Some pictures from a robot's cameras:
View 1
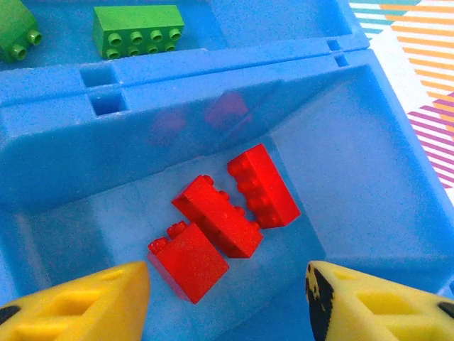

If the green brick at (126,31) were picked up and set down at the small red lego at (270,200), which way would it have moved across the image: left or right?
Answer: right
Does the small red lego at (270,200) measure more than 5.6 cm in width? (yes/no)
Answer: no
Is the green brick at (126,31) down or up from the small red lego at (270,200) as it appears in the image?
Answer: up
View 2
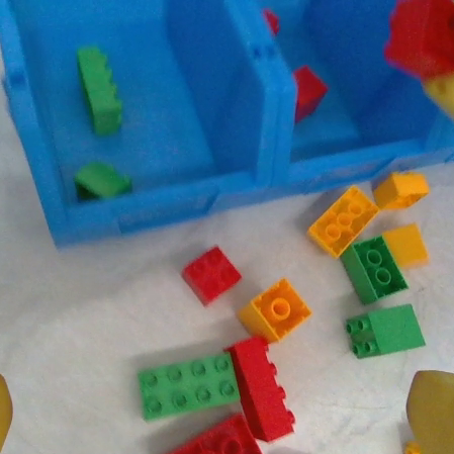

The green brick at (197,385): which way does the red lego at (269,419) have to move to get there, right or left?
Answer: left
